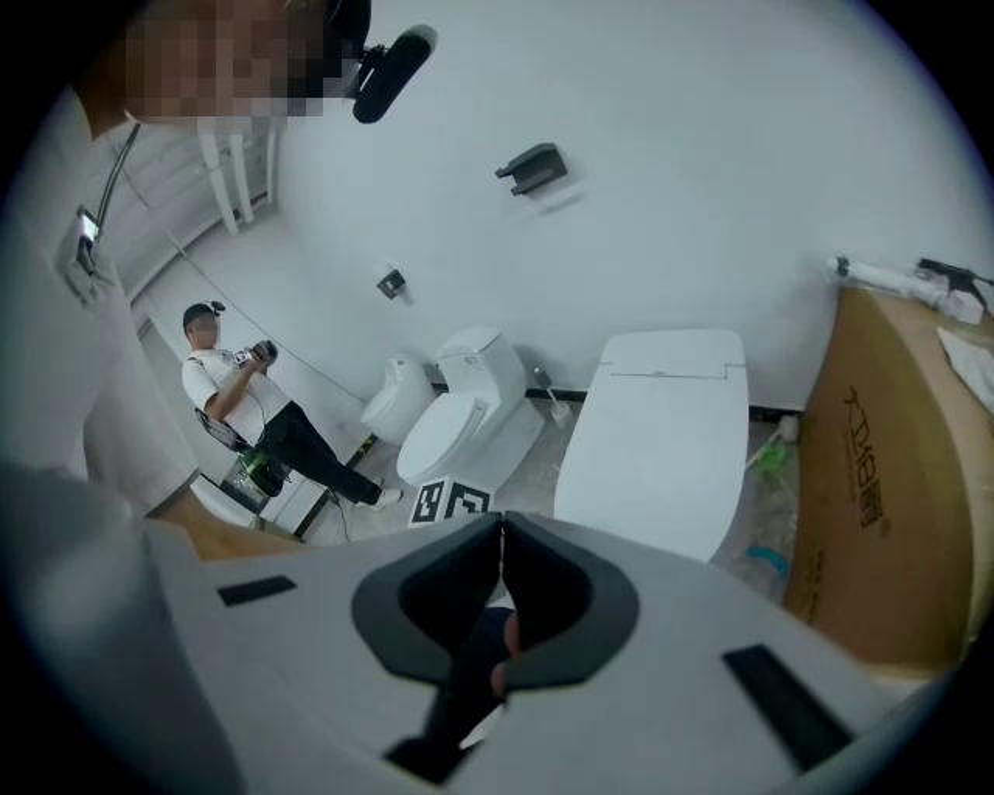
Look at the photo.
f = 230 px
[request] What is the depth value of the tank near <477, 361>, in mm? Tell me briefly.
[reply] The estimated depth of the tank near <477, 361> from the camera is 972 mm.
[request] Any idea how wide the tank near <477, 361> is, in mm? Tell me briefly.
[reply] The real-world width of the tank near <477, 361> is close to 282 mm.
